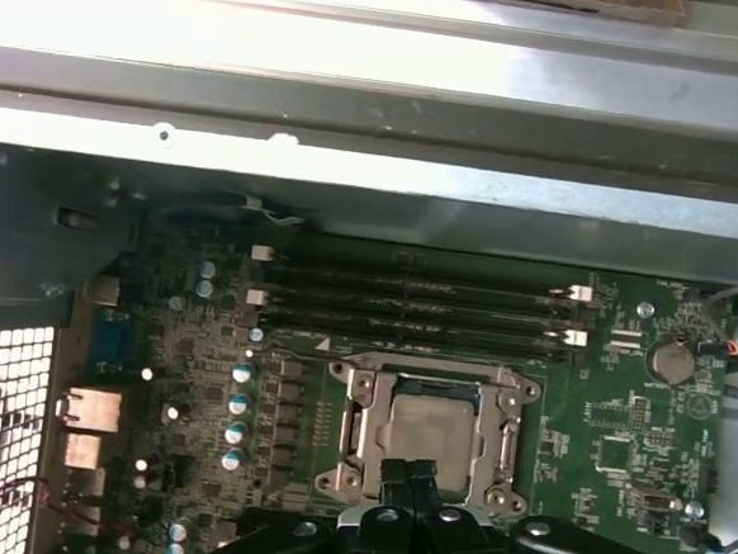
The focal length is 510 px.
Q1. What is the distance between the spot at (47, 171) and the spot at (264, 477), measured point to point?
A: 16.3 cm
B: 25.8 cm
A1. A

Q2. 28 cm — is the spot at (47, 171) closer than that to the camera?
A: No
B: Yes
A2. B

Q3. between the spot at (625, 56) and the spot at (84, 278) which is further from camera
A: the spot at (625, 56)
B: the spot at (84, 278)
A3. A

